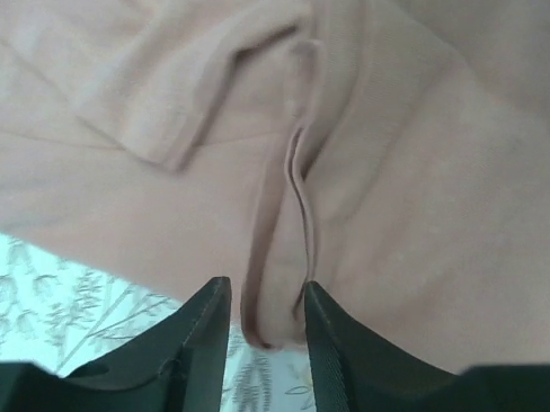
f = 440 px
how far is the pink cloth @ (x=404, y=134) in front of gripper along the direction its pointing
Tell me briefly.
About 0.05 meters along the axis.

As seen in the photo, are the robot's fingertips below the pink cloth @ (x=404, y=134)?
Yes.

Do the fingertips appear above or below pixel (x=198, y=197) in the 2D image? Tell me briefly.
The fingertips appear below pixel (x=198, y=197) in the 2D image.

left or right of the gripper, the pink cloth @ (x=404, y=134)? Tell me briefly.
Going by the photo, right.

